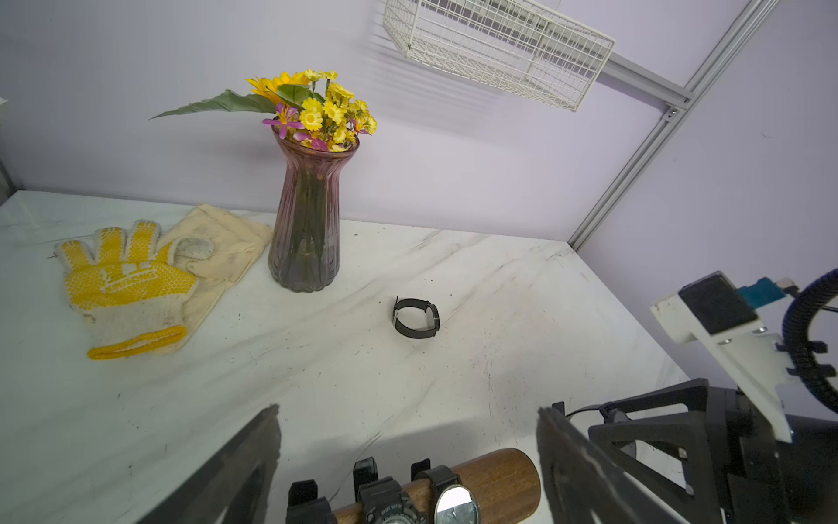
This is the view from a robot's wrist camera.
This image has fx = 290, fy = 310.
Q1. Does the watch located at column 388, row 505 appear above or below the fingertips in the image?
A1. below

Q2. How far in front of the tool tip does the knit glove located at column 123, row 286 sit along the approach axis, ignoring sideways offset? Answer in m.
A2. 0.225 m

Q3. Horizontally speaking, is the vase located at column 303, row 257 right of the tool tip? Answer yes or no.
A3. no

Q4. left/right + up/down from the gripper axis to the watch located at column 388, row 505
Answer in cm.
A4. left by 1.7 cm; down by 15.1 cm

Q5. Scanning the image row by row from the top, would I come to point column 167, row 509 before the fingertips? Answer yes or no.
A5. no

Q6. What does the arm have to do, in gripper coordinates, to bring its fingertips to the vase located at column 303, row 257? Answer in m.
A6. left by 0.149 m; down by 0.095 m; forward by 0.302 m

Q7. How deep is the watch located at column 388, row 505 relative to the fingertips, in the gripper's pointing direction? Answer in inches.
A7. 2.0 in

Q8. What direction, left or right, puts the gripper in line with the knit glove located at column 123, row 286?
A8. left

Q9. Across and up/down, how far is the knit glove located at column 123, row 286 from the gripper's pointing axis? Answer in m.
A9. left by 0.331 m; down by 0.091 m

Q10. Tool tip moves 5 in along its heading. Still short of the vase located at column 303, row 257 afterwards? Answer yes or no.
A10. yes

